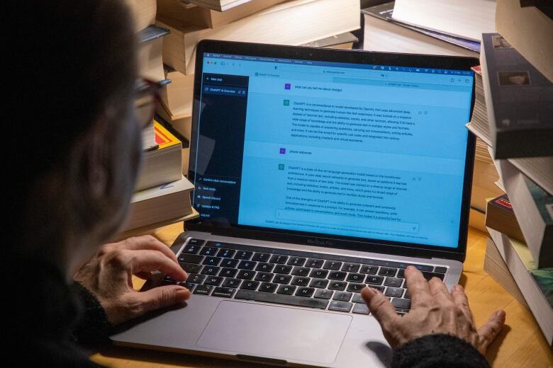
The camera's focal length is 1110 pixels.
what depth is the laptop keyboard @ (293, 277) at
around 1132 mm
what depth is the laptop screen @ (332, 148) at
around 1171 mm
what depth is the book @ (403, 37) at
around 1293 mm
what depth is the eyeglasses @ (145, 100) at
around 894 mm
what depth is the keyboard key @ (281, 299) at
around 1102 mm
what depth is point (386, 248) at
around 1162 mm
